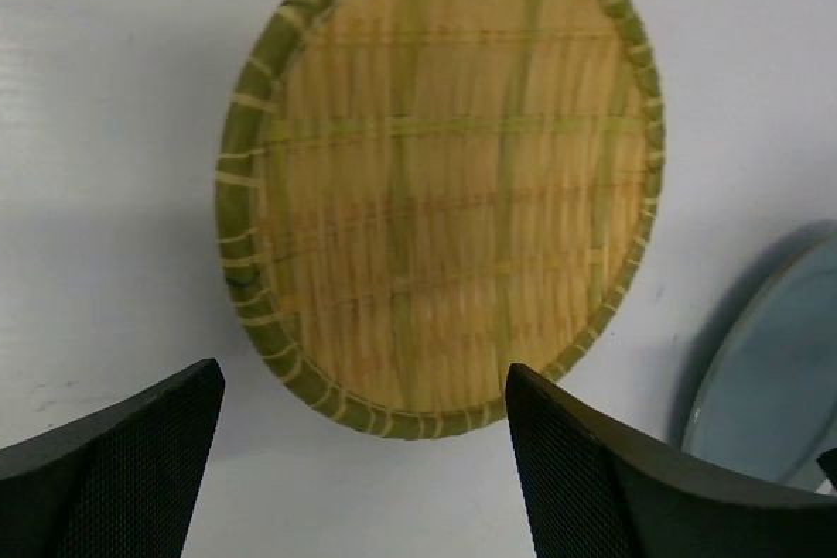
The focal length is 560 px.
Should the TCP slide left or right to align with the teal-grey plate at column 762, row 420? right
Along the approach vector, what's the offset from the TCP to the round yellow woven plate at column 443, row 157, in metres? 0.074m
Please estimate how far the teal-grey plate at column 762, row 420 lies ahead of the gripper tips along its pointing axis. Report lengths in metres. 0.087m
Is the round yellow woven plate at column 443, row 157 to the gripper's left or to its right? right
